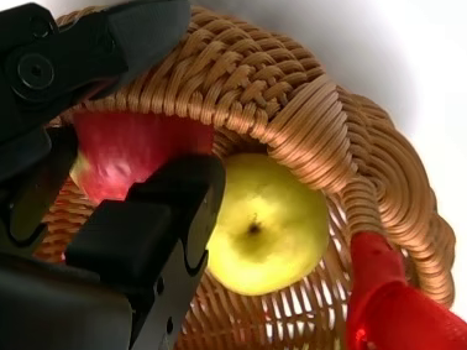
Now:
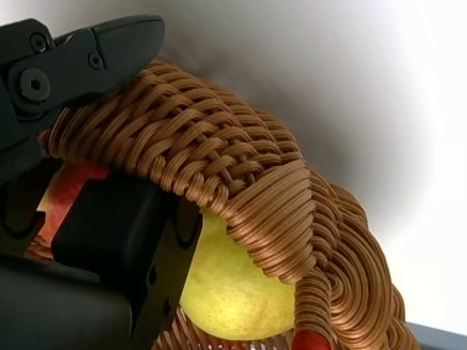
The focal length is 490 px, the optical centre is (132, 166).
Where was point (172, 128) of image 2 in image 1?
moved
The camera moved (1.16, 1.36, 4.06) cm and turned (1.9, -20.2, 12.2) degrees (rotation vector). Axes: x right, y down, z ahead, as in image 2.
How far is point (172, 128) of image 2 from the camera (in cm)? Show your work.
Same point in image 1: it moved, so can't triangulate
Depth by eye: about 12.1 cm
